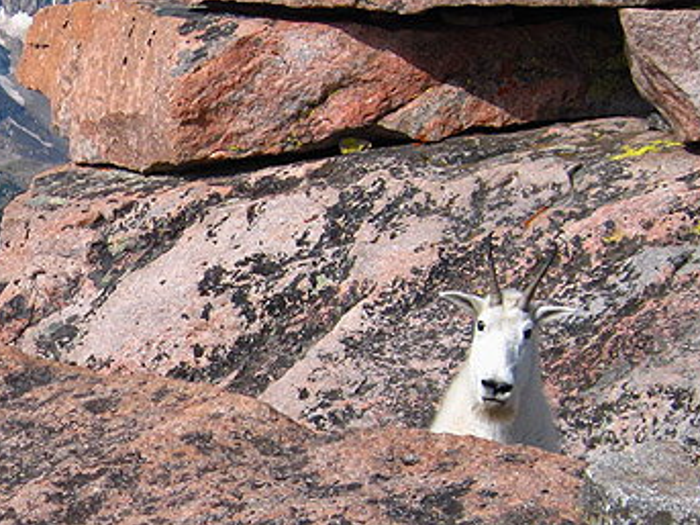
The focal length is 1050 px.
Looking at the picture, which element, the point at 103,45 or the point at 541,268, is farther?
the point at 103,45

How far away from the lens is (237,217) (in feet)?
51.3

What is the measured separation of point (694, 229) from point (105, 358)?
8010mm

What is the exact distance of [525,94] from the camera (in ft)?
53.8

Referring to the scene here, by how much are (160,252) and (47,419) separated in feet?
21.8

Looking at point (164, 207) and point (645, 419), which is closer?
point (645, 419)

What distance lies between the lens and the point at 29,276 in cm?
1613

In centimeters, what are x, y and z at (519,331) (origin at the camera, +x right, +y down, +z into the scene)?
(168, 69, 1058)

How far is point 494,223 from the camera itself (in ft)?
47.5

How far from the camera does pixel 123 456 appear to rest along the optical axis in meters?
8.46

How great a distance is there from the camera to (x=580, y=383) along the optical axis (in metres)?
12.8

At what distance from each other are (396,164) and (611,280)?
12.5 ft

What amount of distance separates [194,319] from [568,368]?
5.08 meters

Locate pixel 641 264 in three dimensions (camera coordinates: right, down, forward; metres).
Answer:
(3.66, 0.02, 13.45)

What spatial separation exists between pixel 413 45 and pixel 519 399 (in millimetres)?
7220

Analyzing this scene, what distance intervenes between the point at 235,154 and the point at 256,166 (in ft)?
1.51

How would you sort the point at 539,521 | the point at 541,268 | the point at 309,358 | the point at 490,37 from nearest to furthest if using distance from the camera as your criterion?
the point at 539,521 → the point at 541,268 → the point at 309,358 → the point at 490,37

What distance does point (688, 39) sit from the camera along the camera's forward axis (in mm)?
13774

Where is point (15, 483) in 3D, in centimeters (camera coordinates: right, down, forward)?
(-260, 171, 809)

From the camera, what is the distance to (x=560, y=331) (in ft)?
44.1

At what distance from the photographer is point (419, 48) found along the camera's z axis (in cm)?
1625

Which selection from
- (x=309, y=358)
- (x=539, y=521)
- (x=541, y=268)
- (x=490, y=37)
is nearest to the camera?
(x=539, y=521)

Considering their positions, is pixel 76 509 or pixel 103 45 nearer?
pixel 76 509
